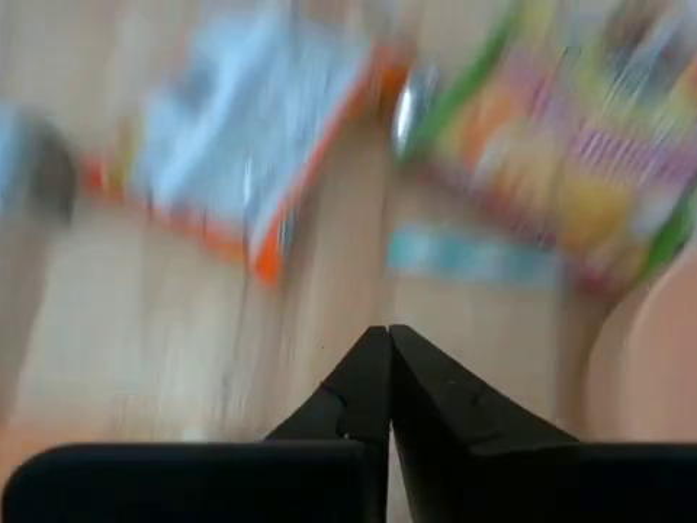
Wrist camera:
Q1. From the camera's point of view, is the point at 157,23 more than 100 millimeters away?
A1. yes

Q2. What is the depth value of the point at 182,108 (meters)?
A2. 0.230 meters

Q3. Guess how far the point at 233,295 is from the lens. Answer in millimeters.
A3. 239 millimeters

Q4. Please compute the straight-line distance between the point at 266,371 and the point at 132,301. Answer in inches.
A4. 3.0 inches

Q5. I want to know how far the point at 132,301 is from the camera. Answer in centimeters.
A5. 23.5 centimeters

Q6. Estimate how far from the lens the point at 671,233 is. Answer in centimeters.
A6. 22.8 centimeters

